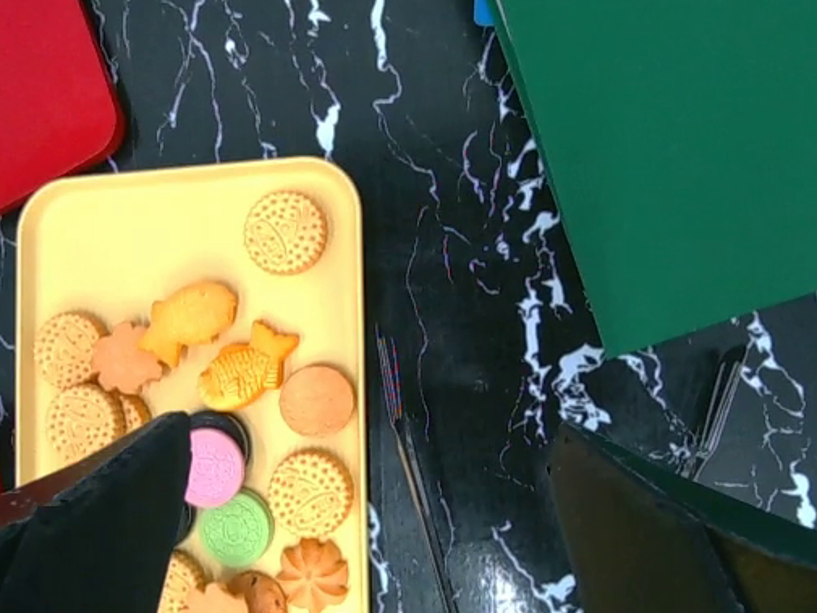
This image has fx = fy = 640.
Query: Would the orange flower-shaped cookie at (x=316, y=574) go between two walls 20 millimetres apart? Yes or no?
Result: No.
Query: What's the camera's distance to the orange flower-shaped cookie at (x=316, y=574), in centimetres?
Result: Close to 35.0 centimetres.
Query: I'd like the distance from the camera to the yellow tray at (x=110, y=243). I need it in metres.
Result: Looks like 0.393 metres.
